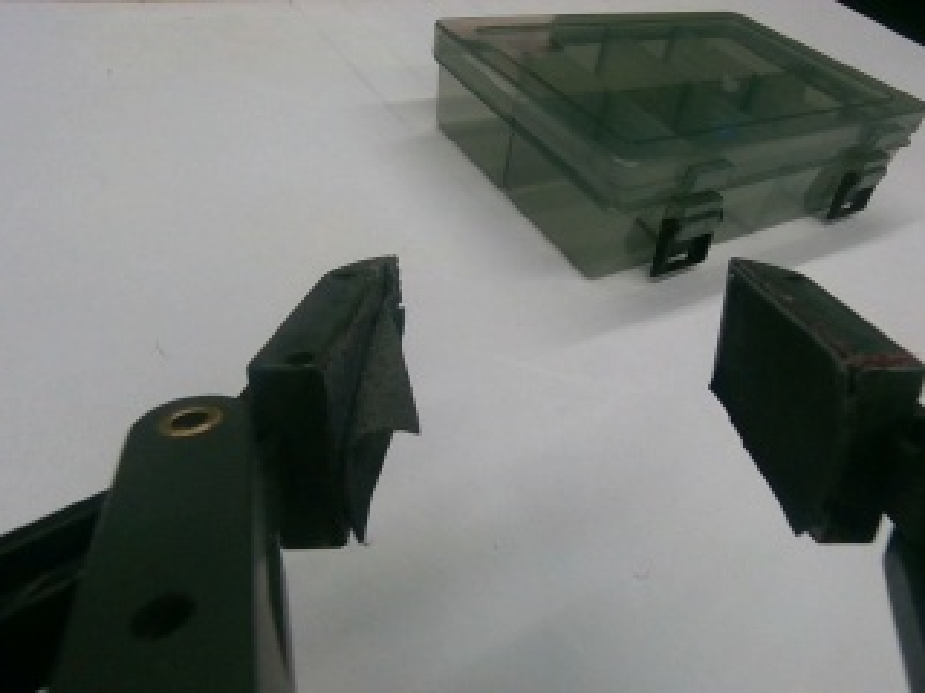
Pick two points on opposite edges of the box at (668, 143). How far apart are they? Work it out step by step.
Physical size ≈ 20.9 cm
Edge pixels: (460, 149), (908, 138)
Size in pixels = sqrt((908 - 460)^2 + (149 - 138)^2) = 448 px
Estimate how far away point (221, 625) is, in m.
0.049
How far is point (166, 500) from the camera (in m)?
0.061
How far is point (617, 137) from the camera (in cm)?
21.5
